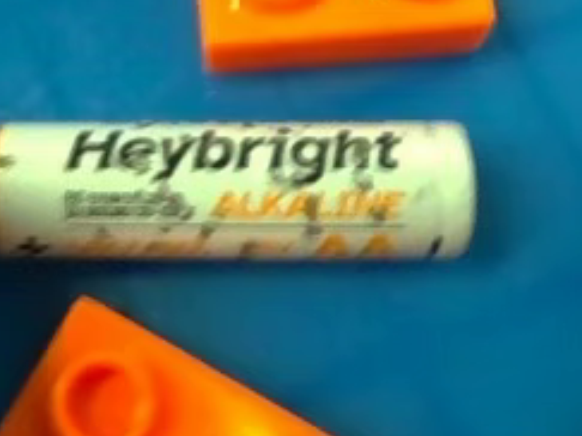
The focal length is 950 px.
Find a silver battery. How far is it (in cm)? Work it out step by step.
Location: (228, 188)
Edges: (228, 123), (228, 259)
Apparent size = 259 − 123 = 136 px
Actual size ≈ 1.4 cm
Distance from the camera = focal length × actual size ÷ apparent size = 950 × 1.4 ÷ 136 = 9.8 cm
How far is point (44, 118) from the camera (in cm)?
10.9
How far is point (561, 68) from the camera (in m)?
0.108
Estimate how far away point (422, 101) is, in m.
0.107
